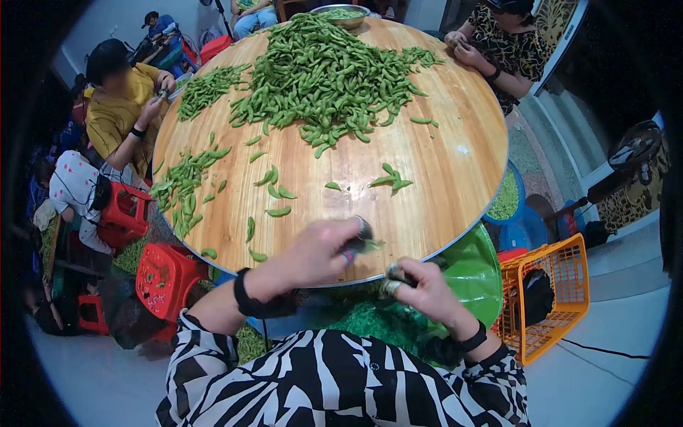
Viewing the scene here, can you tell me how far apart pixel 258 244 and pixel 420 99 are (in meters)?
0.52

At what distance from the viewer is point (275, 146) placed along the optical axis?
1.466 feet

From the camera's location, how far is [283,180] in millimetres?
422

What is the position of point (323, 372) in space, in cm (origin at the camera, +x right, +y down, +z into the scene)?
(-2.2, 16.2, 19.6)

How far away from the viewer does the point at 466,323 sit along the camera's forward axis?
0.25 m

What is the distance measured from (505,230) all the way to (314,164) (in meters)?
1.14

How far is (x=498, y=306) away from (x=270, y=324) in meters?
0.52

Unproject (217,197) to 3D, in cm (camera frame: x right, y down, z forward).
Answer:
(-27.1, -5.4, 41.4)

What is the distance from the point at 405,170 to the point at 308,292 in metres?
0.34

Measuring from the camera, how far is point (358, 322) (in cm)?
34.7

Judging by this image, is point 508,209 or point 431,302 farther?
point 508,209

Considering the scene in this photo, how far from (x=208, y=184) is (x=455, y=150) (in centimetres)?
57.2

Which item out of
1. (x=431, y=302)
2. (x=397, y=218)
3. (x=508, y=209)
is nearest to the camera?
(x=431, y=302)

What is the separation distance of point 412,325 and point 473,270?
0.20m

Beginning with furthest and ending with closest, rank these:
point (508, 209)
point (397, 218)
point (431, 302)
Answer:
point (508, 209)
point (397, 218)
point (431, 302)

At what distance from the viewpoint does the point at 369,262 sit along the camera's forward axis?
1.220 feet

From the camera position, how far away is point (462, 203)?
403 millimetres

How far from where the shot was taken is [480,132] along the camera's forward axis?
1.479 feet

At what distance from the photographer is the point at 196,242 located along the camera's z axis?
387 millimetres

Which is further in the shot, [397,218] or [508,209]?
[508,209]

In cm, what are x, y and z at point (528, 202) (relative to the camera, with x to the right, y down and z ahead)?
(138.6, -14.9, 120.1)

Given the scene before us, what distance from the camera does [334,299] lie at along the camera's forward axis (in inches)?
18.69
